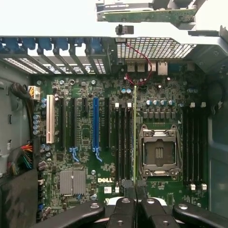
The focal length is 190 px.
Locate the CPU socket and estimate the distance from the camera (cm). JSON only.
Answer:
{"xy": [158, 152], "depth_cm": 34.1}

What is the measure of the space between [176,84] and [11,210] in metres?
0.33

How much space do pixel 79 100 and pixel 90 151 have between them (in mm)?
97

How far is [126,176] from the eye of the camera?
341 mm

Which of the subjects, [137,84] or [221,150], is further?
[137,84]

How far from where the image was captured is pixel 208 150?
0.34 metres

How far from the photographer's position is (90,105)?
1.153 feet

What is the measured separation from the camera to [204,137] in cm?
34.1

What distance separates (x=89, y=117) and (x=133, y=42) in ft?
0.53

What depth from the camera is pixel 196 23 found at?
1.066 ft

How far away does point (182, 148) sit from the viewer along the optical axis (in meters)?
0.34

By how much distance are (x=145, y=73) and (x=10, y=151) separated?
0.855 ft

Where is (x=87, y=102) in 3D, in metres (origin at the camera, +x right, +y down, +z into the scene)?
(-0.049, -0.021, 0.346)

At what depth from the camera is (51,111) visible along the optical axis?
1.118 feet

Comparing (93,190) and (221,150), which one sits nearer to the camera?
(221,150)

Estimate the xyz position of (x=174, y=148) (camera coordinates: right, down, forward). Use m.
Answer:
(0.112, 0.065, 0.340)

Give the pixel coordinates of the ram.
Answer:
(135, 133)

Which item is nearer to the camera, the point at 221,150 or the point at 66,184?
the point at 221,150

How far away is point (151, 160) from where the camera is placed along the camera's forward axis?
0.34 m
